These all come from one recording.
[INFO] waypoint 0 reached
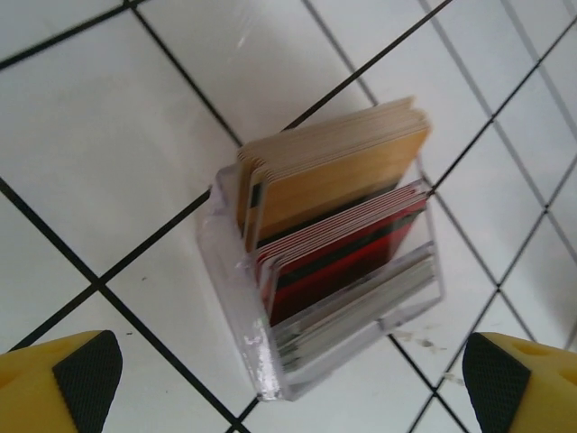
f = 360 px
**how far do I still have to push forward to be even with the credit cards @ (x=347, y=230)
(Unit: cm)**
6.5

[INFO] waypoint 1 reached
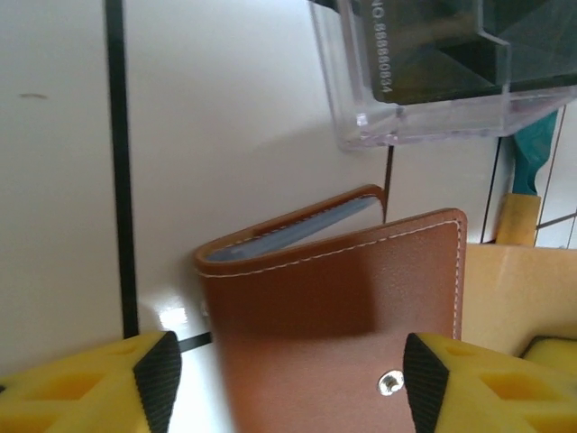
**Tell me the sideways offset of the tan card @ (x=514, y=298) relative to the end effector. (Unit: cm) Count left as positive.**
-6.5

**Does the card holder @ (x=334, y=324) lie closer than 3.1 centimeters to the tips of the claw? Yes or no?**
Yes

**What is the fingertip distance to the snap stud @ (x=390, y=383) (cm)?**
3.8

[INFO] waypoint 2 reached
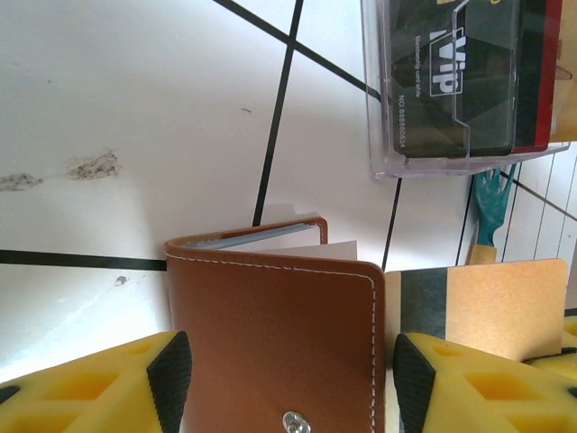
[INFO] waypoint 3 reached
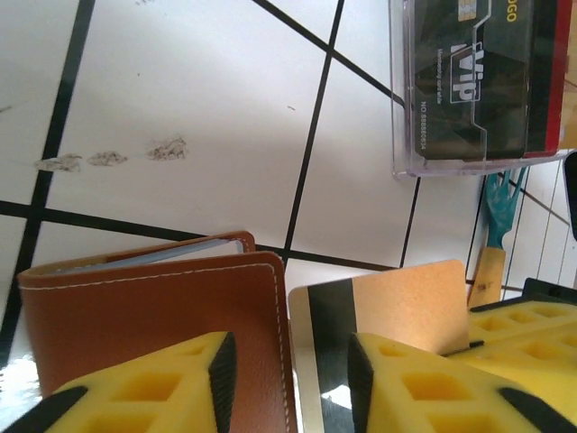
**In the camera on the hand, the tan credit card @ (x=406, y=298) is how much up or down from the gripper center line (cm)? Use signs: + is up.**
0.6

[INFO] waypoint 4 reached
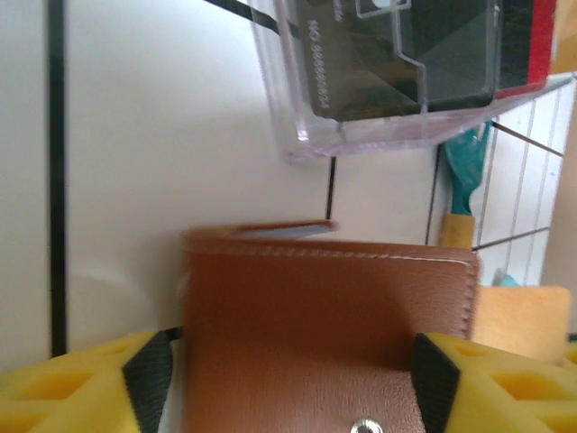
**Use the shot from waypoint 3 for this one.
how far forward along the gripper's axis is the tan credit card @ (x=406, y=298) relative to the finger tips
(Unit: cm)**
1.3

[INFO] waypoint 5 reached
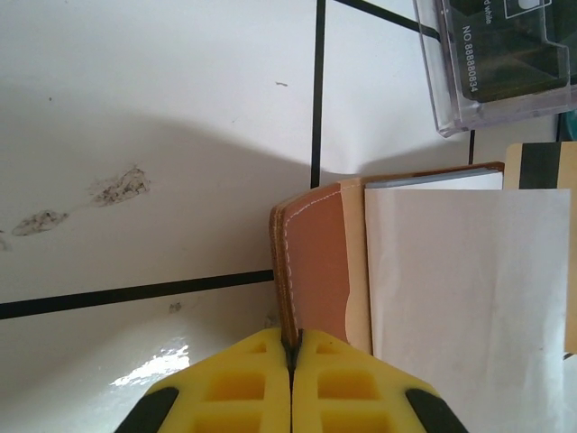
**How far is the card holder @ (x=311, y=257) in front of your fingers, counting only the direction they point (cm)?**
3.2

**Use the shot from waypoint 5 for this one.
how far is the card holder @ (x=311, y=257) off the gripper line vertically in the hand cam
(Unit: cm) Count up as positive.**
0.8

